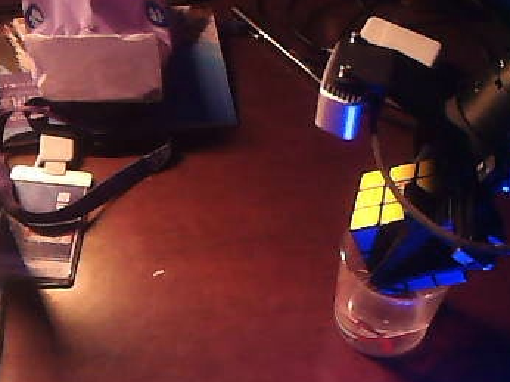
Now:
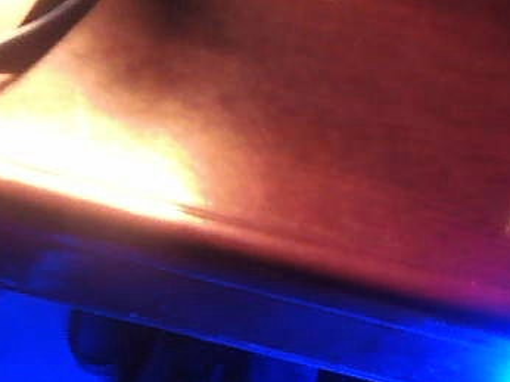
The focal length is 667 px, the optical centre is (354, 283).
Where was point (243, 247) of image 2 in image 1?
out of view
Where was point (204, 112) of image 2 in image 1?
out of view
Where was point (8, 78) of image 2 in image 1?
out of view
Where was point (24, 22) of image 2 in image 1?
out of view
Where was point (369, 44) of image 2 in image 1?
[194, 313]
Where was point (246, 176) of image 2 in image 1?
out of view
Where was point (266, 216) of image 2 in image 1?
out of view
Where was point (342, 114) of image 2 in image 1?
out of view
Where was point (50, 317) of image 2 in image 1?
out of view
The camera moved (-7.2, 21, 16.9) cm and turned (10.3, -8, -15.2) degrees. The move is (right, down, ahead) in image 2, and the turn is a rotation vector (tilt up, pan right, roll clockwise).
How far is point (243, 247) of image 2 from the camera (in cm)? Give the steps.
Match in image 1: out of view, so can't triangulate
Depth by eye: about 24.6 cm
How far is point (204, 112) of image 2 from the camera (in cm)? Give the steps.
Match in image 1: out of view, so can't triangulate
Depth by eye: about 28.5 cm
